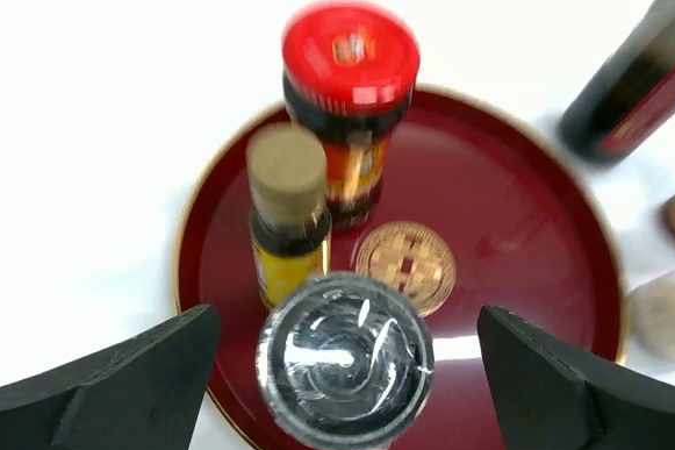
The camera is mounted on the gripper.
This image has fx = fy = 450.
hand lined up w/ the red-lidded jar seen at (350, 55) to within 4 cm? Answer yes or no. yes
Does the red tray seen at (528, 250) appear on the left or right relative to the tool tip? right
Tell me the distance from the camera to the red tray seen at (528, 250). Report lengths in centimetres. 33.8
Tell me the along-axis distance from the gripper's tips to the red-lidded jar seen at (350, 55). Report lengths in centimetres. 12.5
